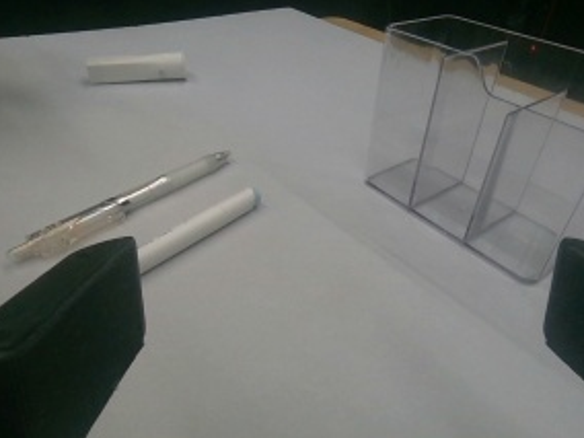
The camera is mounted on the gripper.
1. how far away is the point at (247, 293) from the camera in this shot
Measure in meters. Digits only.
0.218
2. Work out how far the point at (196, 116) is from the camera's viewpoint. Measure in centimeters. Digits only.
37.9
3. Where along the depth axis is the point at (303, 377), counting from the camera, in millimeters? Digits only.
182
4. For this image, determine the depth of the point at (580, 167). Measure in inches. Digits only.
7.5
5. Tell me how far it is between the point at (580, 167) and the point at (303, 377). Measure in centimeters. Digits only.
14.9
